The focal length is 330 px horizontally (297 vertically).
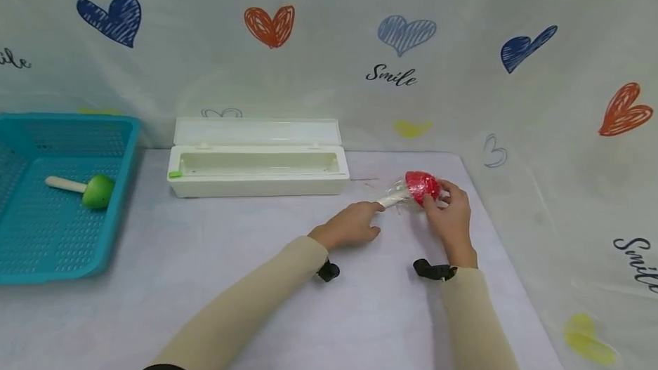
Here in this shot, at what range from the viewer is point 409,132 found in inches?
29.87

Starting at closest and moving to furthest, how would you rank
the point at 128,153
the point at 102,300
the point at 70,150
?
the point at 102,300, the point at 128,153, the point at 70,150

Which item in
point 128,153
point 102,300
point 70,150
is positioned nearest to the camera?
point 102,300

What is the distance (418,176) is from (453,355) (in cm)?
36.3

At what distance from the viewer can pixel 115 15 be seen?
1.383 feet

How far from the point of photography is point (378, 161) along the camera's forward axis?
82.8 cm

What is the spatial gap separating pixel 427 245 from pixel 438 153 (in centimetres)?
31.9

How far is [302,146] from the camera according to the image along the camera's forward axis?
681 millimetres

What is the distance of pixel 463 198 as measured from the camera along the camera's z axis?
0.64 meters

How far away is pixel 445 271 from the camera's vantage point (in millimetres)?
568

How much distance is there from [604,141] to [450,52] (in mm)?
277

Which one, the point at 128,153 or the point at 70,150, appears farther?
the point at 70,150

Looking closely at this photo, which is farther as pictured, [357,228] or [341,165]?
[341,165]

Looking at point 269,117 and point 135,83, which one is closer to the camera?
point 135,83

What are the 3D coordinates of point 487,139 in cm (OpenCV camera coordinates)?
(35.3, -11.3, 76.1)

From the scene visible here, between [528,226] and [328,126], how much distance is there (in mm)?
451

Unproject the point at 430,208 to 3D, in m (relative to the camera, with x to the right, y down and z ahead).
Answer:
(0.190, 0.049, 0.627)

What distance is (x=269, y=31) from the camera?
479 mm

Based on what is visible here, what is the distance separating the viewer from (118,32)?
0.44 m

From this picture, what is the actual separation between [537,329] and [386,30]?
63.0 centimetres

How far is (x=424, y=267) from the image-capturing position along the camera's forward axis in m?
0.59

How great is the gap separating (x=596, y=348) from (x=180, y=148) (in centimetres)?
79.5

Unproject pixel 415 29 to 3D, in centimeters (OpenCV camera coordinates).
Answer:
(12.7, -25.4, 49.8)
